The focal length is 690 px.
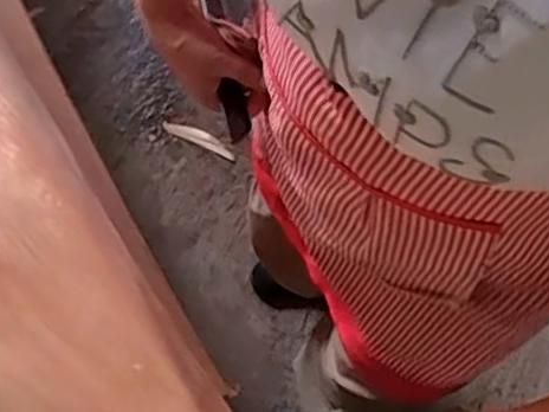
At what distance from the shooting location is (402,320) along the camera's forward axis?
62.5 cm

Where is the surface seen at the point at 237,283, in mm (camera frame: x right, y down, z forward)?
(-74, 154, 1367)

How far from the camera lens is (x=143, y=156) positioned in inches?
56.55

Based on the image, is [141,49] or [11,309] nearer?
[11,309]

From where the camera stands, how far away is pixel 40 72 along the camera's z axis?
1.15 m

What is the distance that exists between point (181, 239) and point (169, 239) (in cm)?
2.4

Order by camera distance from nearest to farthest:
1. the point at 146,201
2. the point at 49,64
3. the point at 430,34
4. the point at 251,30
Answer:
the point at 430,34 < the point at 251,30 < the point at 49,64 < the point at 146,201

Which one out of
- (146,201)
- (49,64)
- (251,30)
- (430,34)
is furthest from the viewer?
(146,201)

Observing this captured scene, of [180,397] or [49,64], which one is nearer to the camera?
[180,397]

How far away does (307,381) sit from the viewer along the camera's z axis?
1.16 metres

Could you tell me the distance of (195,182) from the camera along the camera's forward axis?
142.5cm

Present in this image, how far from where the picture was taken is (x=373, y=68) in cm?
29.5

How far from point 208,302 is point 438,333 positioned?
803 mm

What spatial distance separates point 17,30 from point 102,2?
406 mm

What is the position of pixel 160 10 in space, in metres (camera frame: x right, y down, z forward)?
(-0.089, -0.153, 0.538)

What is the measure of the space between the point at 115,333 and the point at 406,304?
10.14 inches

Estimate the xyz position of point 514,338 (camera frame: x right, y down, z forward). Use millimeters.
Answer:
(202, 111, 591)

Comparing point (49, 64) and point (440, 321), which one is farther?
point (49, 64)

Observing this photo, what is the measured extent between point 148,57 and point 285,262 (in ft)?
2.40

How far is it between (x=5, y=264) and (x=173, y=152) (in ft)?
2.77

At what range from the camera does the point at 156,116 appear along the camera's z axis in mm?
1458

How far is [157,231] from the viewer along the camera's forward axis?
4.565ft

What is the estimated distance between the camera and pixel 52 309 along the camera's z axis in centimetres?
61.2
